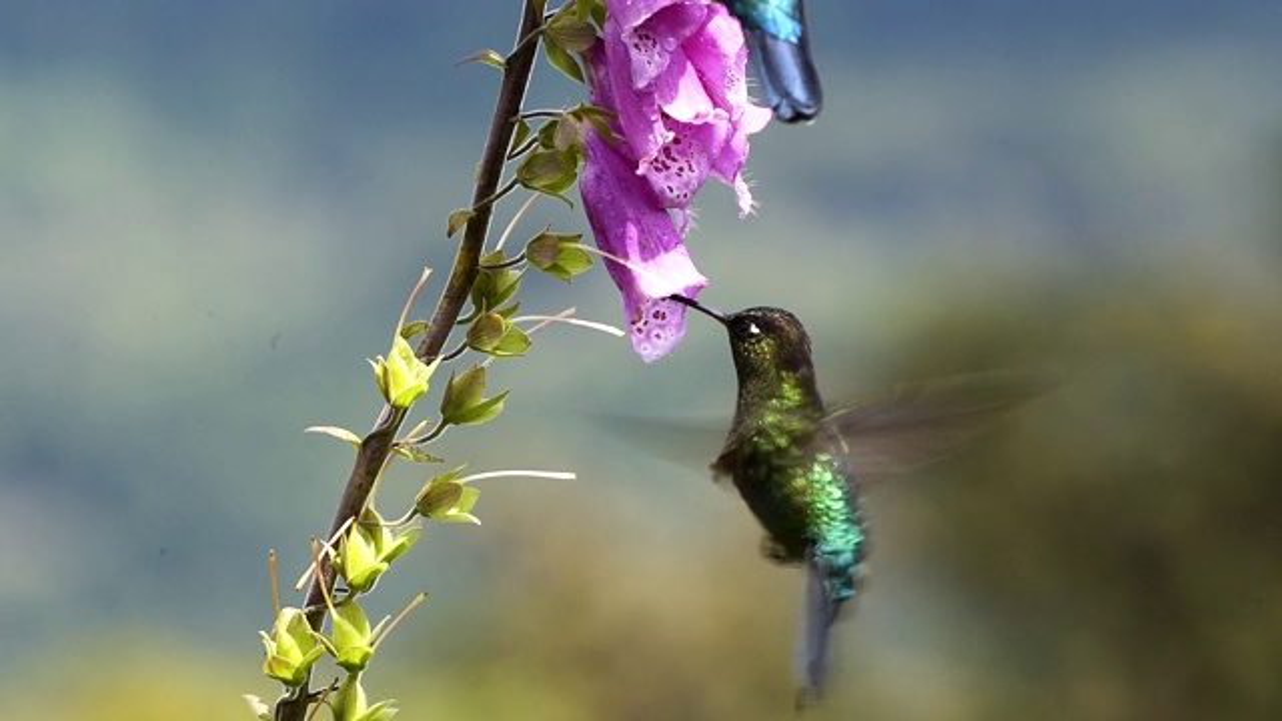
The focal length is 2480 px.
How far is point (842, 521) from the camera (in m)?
0.60
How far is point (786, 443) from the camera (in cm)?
58.8
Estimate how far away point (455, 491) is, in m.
0.52
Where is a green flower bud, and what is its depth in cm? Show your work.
Position in the image: (291, 647)
Edge pixels: (287, 685), (293, 609)
Apparent size = √((293 − 287)² + (685 − 609)²) = 76 px
Actual size ≈ 1.5 cm
Distance = focal length × actual size ÷ apparent size = 2480 × 1.5 ÷ 76 = 48.9 cm
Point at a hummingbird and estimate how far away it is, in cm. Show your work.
Position in the image: (830, 459)
Edge pixels: (798, 707), (802, 327)
Apparent size = √((802 − 798)² + (707 − 327)²) = 380 px
Actual size ≈ 9.0 cm
Distance = focal length × actual size ÷ apparent size = 2480 × 9.0 ÷ 380 = 58.7 cm
